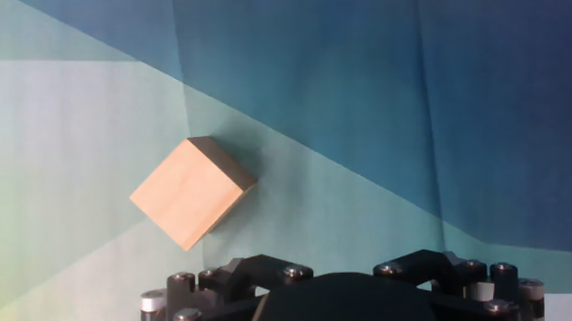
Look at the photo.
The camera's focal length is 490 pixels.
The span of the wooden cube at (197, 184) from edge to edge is 7.1 centimetres.
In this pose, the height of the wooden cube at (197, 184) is 5.9 centimetres.
